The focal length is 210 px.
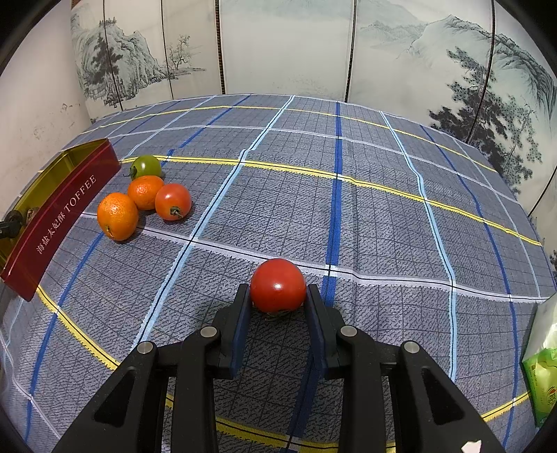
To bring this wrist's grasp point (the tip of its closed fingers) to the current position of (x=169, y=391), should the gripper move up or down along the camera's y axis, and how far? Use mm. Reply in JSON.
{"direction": "down", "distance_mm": 52}

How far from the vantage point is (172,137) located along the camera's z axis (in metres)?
0.29

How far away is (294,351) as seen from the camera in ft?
0.35

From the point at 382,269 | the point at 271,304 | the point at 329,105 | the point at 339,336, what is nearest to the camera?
the point at 339,336

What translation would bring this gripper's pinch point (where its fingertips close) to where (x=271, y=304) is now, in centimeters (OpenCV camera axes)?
(-0.4, -0.3, -2.6)

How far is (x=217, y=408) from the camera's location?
0.274ft

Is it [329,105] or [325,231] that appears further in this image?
[329,105]

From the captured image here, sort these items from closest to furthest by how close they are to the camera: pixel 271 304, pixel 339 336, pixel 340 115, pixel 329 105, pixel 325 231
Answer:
pixel 339 336
pixel 271 304
pixel 325 231
pixel 340 115
pixel 329 105

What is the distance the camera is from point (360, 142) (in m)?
0.27

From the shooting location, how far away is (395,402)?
0.165 feet

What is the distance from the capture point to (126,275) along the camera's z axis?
0.437ft

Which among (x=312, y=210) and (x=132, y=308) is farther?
(x=312, y=210)

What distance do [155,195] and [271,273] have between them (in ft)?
0.42

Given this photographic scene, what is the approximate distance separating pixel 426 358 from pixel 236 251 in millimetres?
131

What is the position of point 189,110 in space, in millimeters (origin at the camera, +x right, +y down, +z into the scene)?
(-190, -276, 382)

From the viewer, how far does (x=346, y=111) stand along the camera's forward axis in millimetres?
363

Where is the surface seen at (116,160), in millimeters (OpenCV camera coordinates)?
(-227, -108, 227)

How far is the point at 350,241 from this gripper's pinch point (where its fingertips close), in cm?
6.8

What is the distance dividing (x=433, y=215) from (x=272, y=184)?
0.552 ft

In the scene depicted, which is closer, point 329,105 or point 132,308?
point 132,308

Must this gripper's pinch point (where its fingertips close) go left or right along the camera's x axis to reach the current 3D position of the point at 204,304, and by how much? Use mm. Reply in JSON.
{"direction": "left", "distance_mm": 46}

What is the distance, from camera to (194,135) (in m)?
0.28

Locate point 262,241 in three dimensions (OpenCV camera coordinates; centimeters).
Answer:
(-1.0, 0.4, 15.5)

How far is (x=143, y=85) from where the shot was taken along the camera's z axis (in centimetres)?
88.0

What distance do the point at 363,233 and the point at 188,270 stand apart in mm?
133

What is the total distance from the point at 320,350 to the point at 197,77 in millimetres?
1101

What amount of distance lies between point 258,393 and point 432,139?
0.49 m
